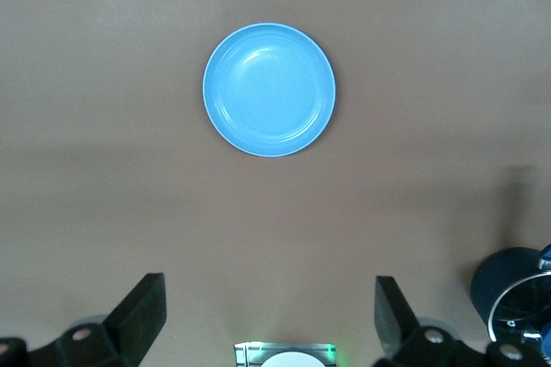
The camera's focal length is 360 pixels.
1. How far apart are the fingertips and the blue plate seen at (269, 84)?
41.8 cm.
